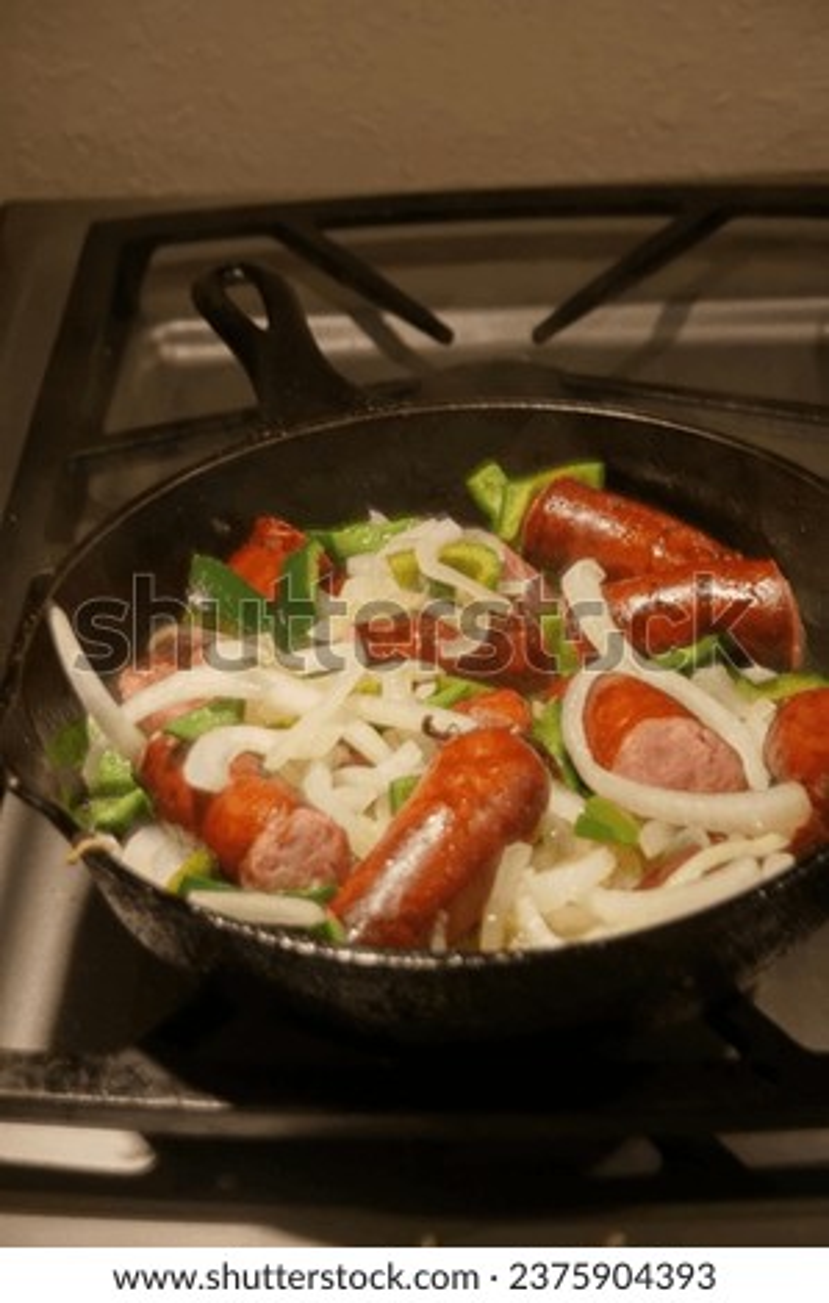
What depth would a depth sensor at the camera report for the skillet handle (cm)? A rough figure will do. Answer: 92cm
Which one is deeper in the image, the sliced sausage piece near (447, 841) or the sliced pepper near (522, 492)? Answer: the sliced pepper
what depth is the kielbasa sausage near (248, 821) at
[cm] A rough figure will do. Answer: 77cm
please estimate depth for the sliced white onion near (677, 802)
[cm] A rough figure will do. Answer: 77cm
Is the spot at pixel (159, 594) less than 50cm away from where the picture was taken? Answer: no
Checking: how far is the spot at pixel (140, 1113) from my camera right now (cm)? A rough figure will do. Answer: 73cm
depth from camera for the spot at pixel (444, 716)
[cm] A rough figure will do. Answer: 82cm
